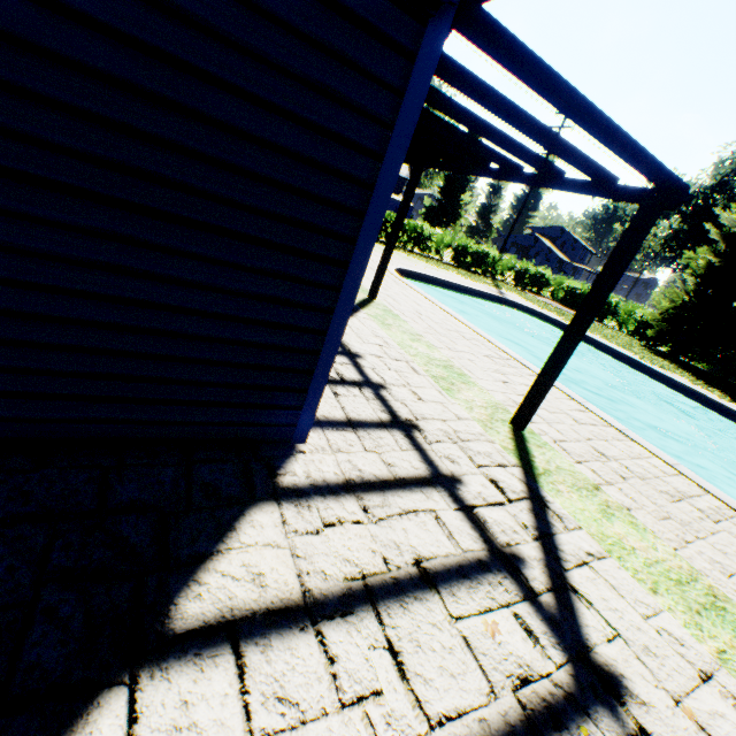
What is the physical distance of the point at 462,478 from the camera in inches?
136

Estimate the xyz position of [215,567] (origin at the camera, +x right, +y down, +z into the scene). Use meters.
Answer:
(-0.81, 1.06, 1.96)

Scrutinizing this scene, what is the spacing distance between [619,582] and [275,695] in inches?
109

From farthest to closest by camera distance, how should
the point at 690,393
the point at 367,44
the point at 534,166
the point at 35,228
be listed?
1. the point at 690,393
2. the point at 534,166
3. the point at 367,44
4. the point at 35,228

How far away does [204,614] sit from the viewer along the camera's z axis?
5.74 ft

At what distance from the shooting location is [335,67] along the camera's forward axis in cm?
188

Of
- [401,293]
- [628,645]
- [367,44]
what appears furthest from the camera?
[401,293]

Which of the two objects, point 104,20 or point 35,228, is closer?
point 104,20

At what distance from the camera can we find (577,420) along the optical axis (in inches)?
238

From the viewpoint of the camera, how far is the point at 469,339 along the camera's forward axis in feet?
27.4

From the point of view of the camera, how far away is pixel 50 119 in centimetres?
157

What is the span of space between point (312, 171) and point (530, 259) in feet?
237

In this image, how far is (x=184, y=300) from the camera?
85.0 inches

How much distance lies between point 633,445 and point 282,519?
5.94 metres

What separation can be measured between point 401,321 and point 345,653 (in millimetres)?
6462

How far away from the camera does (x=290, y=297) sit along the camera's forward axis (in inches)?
94.9

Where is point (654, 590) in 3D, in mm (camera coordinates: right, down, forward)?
(2345, 1819, 3008)

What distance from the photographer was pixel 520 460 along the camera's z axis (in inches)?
164

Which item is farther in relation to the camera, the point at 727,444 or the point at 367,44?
the point at 727,444

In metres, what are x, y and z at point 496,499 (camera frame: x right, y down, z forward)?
(1.17, 1.20, 3.35)

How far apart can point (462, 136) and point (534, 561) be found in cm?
519

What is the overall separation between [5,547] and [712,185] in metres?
44.6

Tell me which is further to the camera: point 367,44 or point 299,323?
point 299,323
